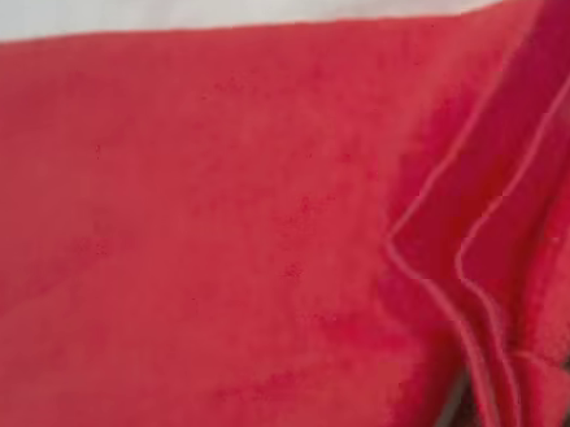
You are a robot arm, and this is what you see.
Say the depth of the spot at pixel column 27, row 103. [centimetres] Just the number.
13.9
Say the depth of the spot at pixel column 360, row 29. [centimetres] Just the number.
11.6
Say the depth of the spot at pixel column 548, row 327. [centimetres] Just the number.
7.7
